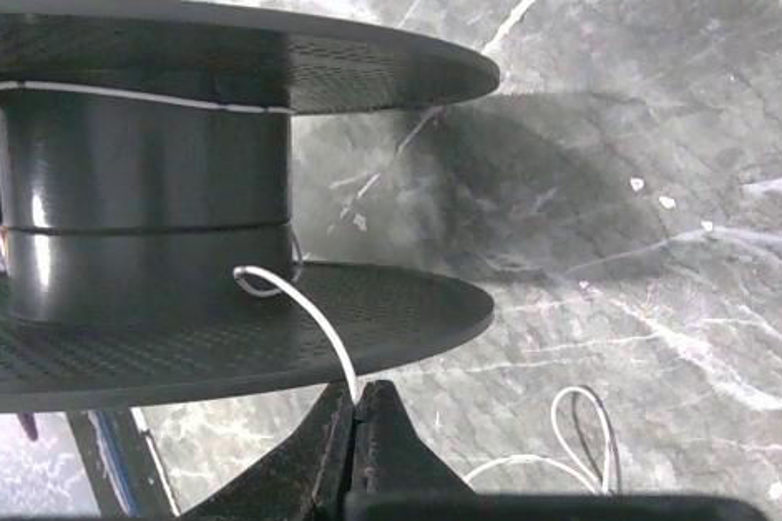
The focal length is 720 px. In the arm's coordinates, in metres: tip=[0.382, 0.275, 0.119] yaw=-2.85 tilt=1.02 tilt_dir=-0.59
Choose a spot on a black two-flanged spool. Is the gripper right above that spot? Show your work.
Black two-flanged spool: pixel (153, 90)
Where the gripper would land: (621, 326)
Error right in the picture ≈ -0.056 m
Error up in the picture ≈ 0.064 m
Picture right, in the arm's axes = (cos(yaw), sin(yaw)) = (cos(-2.85), sin(-2.85)) = (-0.958, -0.287)
Picture up, in the arm's axes = (-sin(yaw), cos(yaw)) = (0.287, -0.958)
Move = error right × picture right + error up × picture up = -0.056 × (-0.958, -0.287) + 0.064 × (0.287, -0.958) = (0.072, -0.045) m
New position = tip + move = (0.382, 0.275) + (0.072, -0.045) = (0.454, 0.230) m
Length of the move = √(0.072² + (-0.045)²) = 0.085 m
Lined up (within 0.02 m)? 0.085 ≥ 0.02, so no
